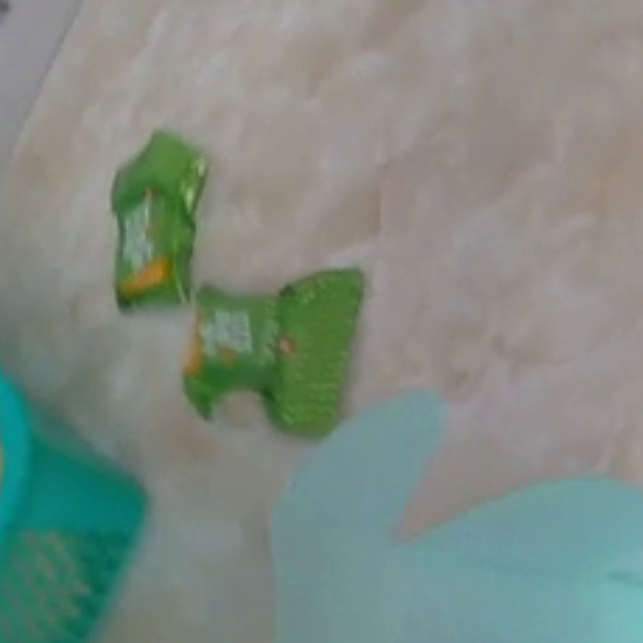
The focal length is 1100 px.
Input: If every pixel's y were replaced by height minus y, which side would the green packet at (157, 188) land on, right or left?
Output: Left
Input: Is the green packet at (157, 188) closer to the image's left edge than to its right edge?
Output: Yes
